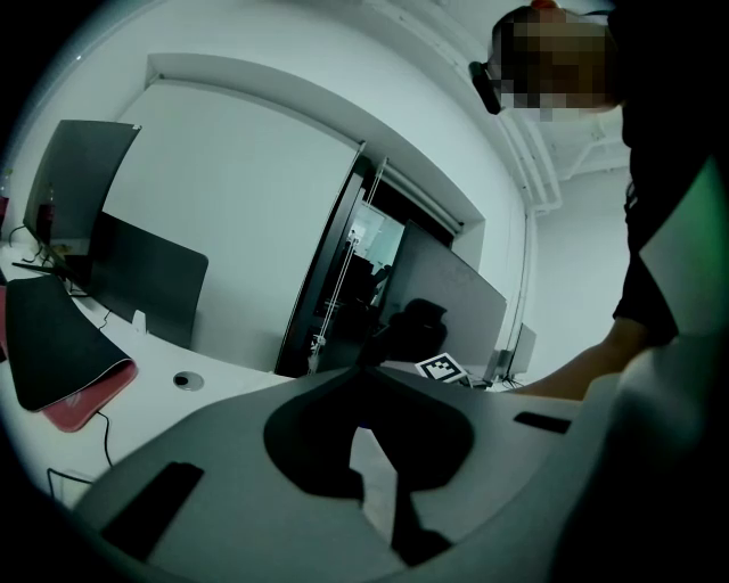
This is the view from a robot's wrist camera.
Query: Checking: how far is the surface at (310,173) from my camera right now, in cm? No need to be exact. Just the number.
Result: 60
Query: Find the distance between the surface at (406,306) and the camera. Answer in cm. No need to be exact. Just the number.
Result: 34
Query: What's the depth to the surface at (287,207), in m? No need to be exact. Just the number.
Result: 0.58
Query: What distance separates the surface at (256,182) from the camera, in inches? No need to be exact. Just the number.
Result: 20
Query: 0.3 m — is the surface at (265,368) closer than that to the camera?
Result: No
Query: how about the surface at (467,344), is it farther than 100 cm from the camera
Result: No
